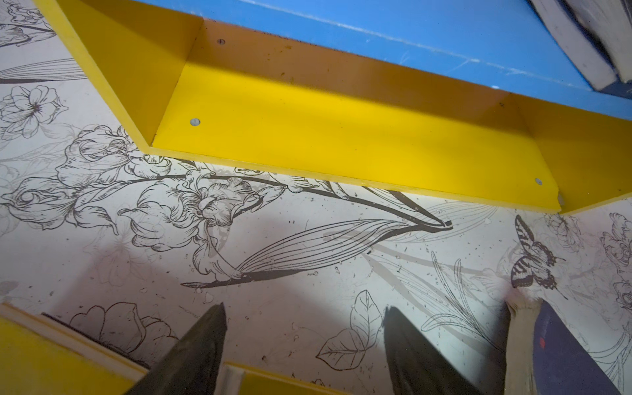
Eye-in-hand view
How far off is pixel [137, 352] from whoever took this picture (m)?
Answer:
0.154
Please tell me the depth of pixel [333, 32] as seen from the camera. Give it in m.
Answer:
0.115
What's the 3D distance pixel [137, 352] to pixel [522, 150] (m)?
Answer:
0.476
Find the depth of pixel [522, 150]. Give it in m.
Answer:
0.309
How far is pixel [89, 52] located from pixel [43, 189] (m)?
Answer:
0.131
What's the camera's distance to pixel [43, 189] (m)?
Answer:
0.186
